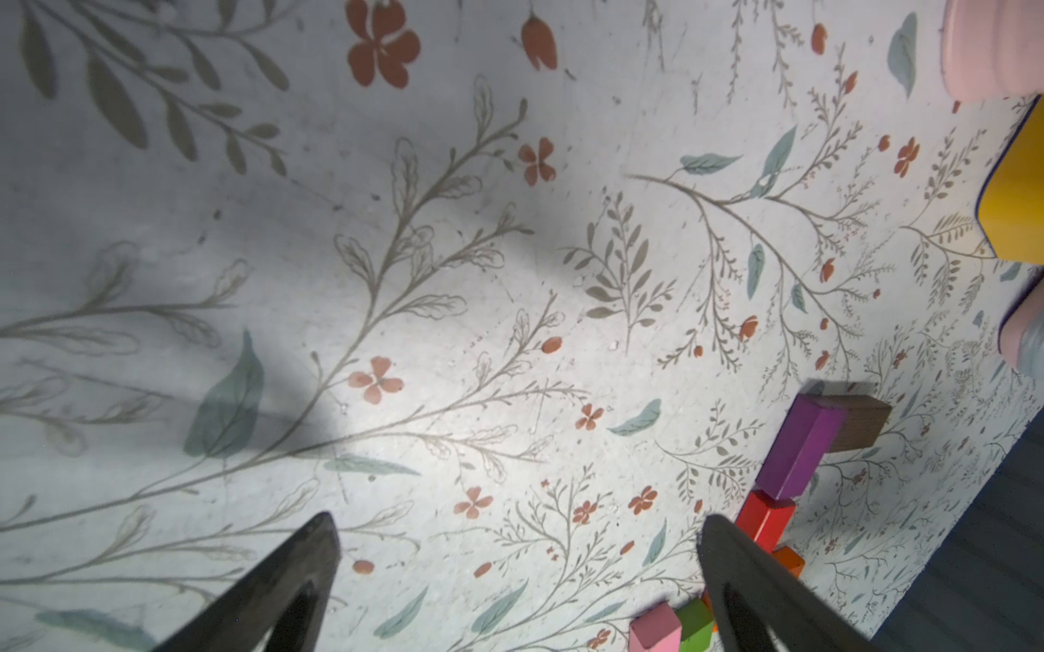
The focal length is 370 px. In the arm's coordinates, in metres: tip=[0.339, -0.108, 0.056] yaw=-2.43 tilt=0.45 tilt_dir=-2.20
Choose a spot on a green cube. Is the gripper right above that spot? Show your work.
Green cube: at (694, 614)
Going straight down, the gripper lands at: (473, 439)
Offset right in the picture ≈ 0.138 m
Offset up in the picture ≈ -0.172 m
Picture right, in the arm's axes = (cos(yaw), sin(yaw)) = (cos(-2.43), sin(-2.43)) = (-0.757, -0.653)
Picture up, in the arm's axes = (-sin(yaw), cos(yaw)) = (0.653, -0.757)
Move = offset right · picture right + offset up · picture up = 0.138 · (-0.757, -0.653) + (-0.172) · (0.653, -0.757) = (-0.217, 0.040) m
New position = tip + move = (0.339, -0.108) + (-0.217, 0.040) = (0.122, -0.068) m
Length of the move = √((-0.217)² + 0.040²) = 0.221 m
Lined up (within 0.02 m)? 0.221 ≥ 0.02, so no
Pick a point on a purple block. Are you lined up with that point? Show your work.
Purple block: at (810, 428)
Going straight down, the gripper lands at: (473, 439)
Offset right in the picture ≈ 0.185 m
Offset up in the picture ≈ -0.042 m (measured parallel to the ground, though from here the point appears above the landing spot)
Picture right, in the arm's axes = (cos(yaw), sin(yaw)) = (cos(-2.43), sin(-2.43)) = (-0.757, -0.653)
Picture up, in the arm's axes = (-sin(yaw), cos(yaw)) = (0.653, -0.757)
Move = offset right · picture right + offset up · picture up = 0.185 · (-0.757, -0.653) + (-0.042) · (0.653, -0.757) = (-0.167, -0.089) m
New position = tip + move = (0.339, -0.108) + (-0.167, -0.089) = (0.172, -0.197) m
Length of the move = √((-0.167)² + (-0.089)²) = 0.189 m
Lined up (within 0.02 m)? 0.189 ≥ 0.02, so no
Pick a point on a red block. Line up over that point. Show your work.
Red block: at (763, 519)
Going straight down, the gripper lands at: (473, 439)
Offset right in the picture ≈ 0.170 m
Offset up in the picture ≈ -0.100 m
Picture right, in the arm's axes = (cos(yaw), sin(yaw)) = (cos(-2.43), sin(-2.43)) = (-0.757, -0.653)
Picture up, in the arm's axes = (-sin(yaw), cos(yaw)) = (0.653, -0.757)
Move = offset right · picture right + offset up · picture up = 0.170 · (-0.757, -0.653) + (-0.100) · (0.653, -0.757) = (-0.194, -0.035) m
New position = tip + move = (0.339, -0.108) + (-0.194, -0.035) = (0.145, -0.143) m
Length of the move = √((-0.194)² + (-0.035)²) = 0.197 m
Already lined up (within 0.02 m)? 0.197 ≥ 0.02, so no
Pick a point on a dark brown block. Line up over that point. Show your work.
Dark brown block: at (868, 411)
Going straight down, the gripper lands at: (473, 439)
Offset right in the picture ≈ 0.239 m
Offset up in the picture ≈ -0.045 m (measured parallel to the ground, though from here the point appears above the landing spot)
Picture right, in the arm's axes = (cos(yaw), sin(yaw)) = (cos(-2.43), sin(-2.43)) = (-0.757, -0.653)
Picture up, in the arm's axes = (-sin(yaw), cos(yaw)) = (0.653, -0.757)
Move = offset right · picture right + offset up · picture up = 0.239 · (-0.757, -0.653) + (-0.045) · (0.653, -0.757) = (-0.210, -0.122) m
New position = tip + move = (0.339, -0.108) + (-0.210, -0.122) = (0.129, -0.230) m
Length of the move = √((-0.210)² + (-0.122)²) = 0.243 m
Already lined up (within 0.02 m)? 0.243 ≥ 0.02, so no
